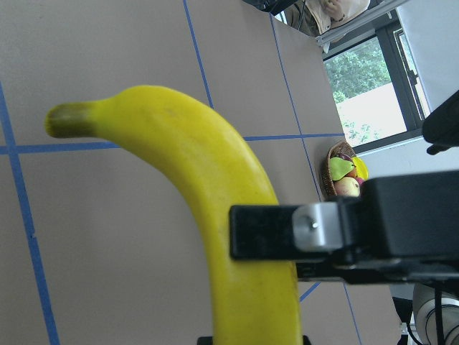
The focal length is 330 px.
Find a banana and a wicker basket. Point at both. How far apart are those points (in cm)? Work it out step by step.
Banana: pixel (160, 123), depth ≈ 15.7 cm
Wicker basket: pixel (341, 147), depth ≈ 116.9 cm
Offset across the image ≈ 43.2 cm
Depth offset = 116.9 − 15.7 = 101.2 cm
Total distance = √(offset across the image² + depth offset²) = √(43.2² + 101.2²) = 110.0 cm
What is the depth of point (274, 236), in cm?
13.6
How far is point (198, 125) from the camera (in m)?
0.16
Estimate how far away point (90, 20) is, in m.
0.52
